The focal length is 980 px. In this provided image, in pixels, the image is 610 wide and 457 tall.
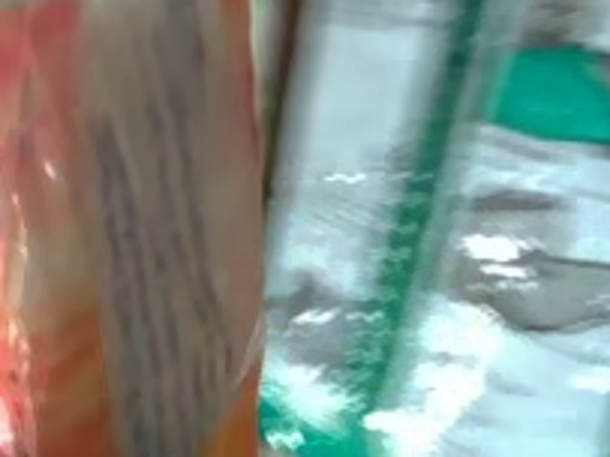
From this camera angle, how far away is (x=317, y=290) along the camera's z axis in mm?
322

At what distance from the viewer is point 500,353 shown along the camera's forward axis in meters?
0.267

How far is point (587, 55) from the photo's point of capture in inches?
9.71

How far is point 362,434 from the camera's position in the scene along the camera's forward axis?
308 millimetres

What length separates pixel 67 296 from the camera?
7.0 cm

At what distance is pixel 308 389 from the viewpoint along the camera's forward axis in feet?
1.063

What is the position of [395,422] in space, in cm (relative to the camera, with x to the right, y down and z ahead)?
(2.4, 5.5, 29.6)

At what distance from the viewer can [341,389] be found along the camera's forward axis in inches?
12.31

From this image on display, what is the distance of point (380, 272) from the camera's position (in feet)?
0.987

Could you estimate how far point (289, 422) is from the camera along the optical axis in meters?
0.334

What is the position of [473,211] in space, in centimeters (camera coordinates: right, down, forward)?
(4.3, -0.5, 27.4)

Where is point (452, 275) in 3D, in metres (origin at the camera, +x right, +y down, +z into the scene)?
(0.038, 0.012, 0.280)

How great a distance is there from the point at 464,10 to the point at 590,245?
0.243 feet
